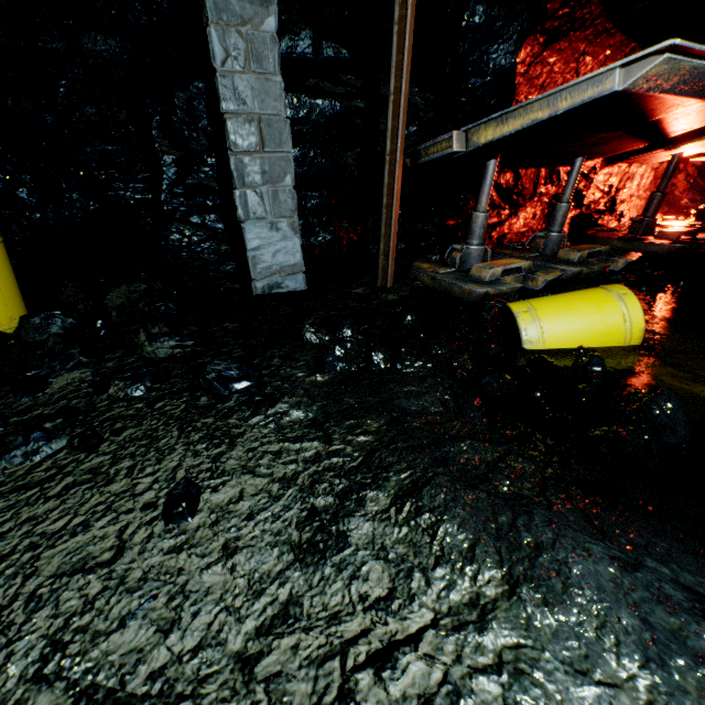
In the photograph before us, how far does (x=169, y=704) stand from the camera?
3.35ft

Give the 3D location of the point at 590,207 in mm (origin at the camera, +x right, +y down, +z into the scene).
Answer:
(6332, -3846, 9359)

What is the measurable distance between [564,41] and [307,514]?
24.3 ft

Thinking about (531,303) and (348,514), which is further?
(531,303)

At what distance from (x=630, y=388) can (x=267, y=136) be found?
475 cm

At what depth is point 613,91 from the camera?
2750 mm

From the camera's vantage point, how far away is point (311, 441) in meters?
2.22

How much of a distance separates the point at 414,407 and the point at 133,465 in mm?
1832

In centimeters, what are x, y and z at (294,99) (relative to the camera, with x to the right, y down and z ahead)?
(-79, -347, 484)

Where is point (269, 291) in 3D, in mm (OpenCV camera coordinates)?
(-1212, -891, 5137)

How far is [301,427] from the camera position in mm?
2375

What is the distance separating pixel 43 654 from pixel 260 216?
4.53 m

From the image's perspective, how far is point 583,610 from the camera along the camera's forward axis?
1.19 meters

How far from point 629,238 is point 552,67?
3548 millimetres

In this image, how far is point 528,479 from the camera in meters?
1.91

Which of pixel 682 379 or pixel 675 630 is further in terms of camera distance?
pixel 682 379

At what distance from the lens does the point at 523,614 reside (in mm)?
1191

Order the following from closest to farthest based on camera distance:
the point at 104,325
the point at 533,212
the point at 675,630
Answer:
the point at 675,630, the point at 104,325, the point at 533,212

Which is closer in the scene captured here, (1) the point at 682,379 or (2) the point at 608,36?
(1) the point at 682,379

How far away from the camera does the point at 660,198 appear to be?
6871 millimetres

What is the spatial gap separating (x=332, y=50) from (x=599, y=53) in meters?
4.51

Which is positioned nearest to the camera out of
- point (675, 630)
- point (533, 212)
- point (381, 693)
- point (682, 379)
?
point (381, 693)

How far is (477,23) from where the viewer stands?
5.19 meters
